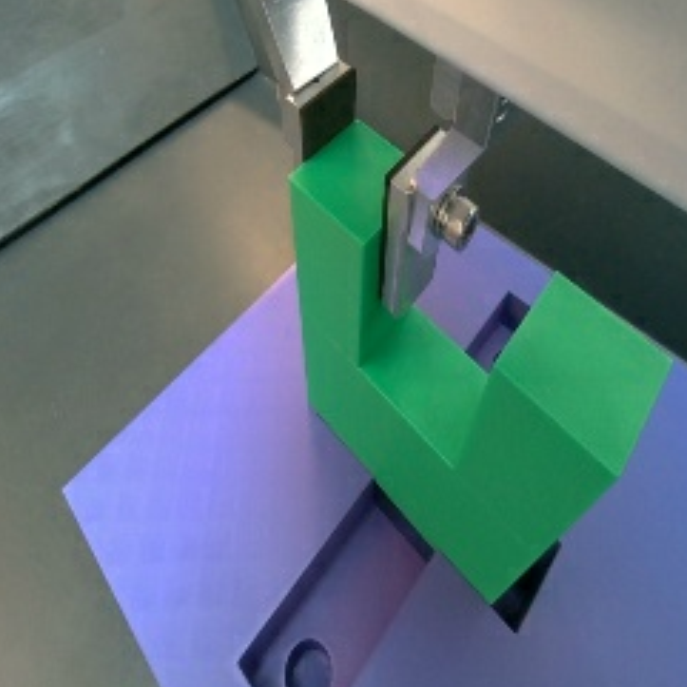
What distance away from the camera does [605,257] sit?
0.956ft

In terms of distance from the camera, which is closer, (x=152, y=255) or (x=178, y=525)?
(x=178, y=525)

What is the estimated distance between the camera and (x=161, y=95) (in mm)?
411

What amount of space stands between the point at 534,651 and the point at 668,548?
6.4cm

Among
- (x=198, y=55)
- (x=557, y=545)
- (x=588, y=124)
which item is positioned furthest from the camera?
(x=198, y=55)

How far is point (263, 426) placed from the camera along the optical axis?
20.6 centimetres

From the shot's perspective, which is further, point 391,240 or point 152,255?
point 152,255

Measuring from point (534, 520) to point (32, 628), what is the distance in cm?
24.0

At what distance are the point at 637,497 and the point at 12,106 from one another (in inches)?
18.44

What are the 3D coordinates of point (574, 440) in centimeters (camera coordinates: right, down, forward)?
(5.1, 1.6, 9.8)

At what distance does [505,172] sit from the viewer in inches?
12.62

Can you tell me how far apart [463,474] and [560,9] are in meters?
0.101

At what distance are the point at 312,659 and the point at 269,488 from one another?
57 millimetres

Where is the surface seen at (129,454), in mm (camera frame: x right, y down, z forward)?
(-97, 38, 201)

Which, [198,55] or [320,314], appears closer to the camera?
[320,314]

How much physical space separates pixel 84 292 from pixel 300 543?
0.244 metres

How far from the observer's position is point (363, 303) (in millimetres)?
138

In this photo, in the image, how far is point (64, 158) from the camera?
0.371 metres

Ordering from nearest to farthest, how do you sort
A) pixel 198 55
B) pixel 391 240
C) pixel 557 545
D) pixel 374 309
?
1. pixel 391 240
2. pixel 374 309
3. pixel 557 545
4. pixel 198 55

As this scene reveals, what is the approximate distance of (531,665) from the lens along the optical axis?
157 millimetres

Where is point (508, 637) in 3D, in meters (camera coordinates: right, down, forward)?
(0.060, 0.080, 0.161)

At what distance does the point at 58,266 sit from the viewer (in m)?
0.339

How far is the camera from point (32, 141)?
1.184ft
